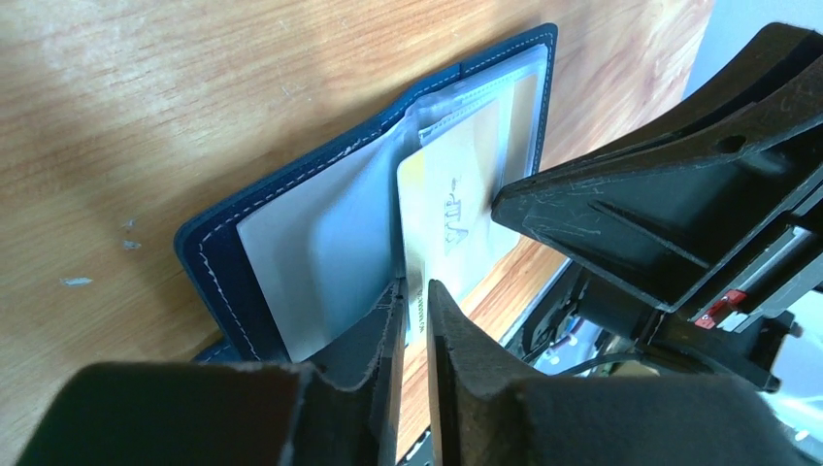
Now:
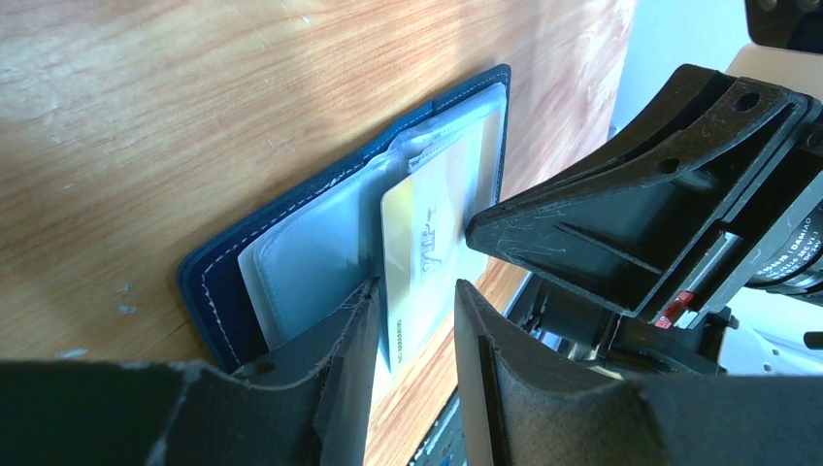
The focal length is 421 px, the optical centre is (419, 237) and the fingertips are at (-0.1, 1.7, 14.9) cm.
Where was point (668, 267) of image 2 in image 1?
[717, 261]
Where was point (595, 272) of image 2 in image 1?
[632, 259]
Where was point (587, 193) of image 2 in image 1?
[630, 171]
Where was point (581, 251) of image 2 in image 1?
[618, 235]
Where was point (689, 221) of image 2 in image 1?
[751, 211]
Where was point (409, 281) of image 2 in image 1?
[431, 251]
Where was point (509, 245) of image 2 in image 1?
[537, 221]
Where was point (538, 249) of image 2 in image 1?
[569, 229]
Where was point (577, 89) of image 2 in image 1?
[643, 62]
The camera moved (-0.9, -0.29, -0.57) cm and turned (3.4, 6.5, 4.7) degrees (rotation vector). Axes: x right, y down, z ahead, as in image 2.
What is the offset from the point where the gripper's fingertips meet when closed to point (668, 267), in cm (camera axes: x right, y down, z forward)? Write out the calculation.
Same point in image 1: (717, 261)
Lens distortion: small
Without the rotation = (717, 261) rotated by (-3.4, -6.5, -4.7) degrees = (653, 263)
Parallax in x = 653 - 668 = -15 px
Pixels from centre = 653 - 419 = 234 px
Depth = (focal length · move right - pixels from centre · move ahead) / parallax = (421 · (-0.9) - 234 · (-0.57)) / (-15) = (-378.9 - (-133.38)) / (-15) = -245.52 / (-15) = 16.4 cm
Right of the camera = (x - centre x) · depth / focal length = (668 - 419) · 16.4 / 421 = 9.7 cm
Down from the camera = (y - centre y) · depth / focal length = (267 - 237) · 16.4 / 421 = 1.2 cm
Offset = (right, down, depth) - fingertips = (9.7, 1.2, 16.4) - (-0.1, 1.7, 14.9) = (9.8, -0.5, 1.5) cm
Between the fingers? no
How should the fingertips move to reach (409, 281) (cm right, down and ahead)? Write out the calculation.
Same point in image 1: (431, 251)
Lens distortion: small
Without the rotation = (431, 251) rotated by (-3.4, -6.5, -4.7) degrees = (385, 277)
Parallax in x = 385 - 409 = -24 px
Pixels from centre = 385 - 419 = -34 px
Depth = (focal length · move right - pixels from centre · move ahead) / parallax = (421 · (-0.9) - (-34) · (-0.57)) / (-24) = (-378.9 - 19.38) / (-24) = -398.28 / (-24) = 16.6 cm
Right of the camera = (x - centre x) · depth / focal length = (409 - 419) · 16.6 / 421 = -0.4 cm
Down from the camera = (y - centre y) · depth / focal length = (281 - 237) · 16.6 / 421 = 1.7 cm
Offset = (right, down, depth) - fingertips = (-0.4, 1.7, 16.6) - (-0.1, 1.7, 14.9) = (-0.3, 0.0, 1.7) cm
Between the fingers? maybe
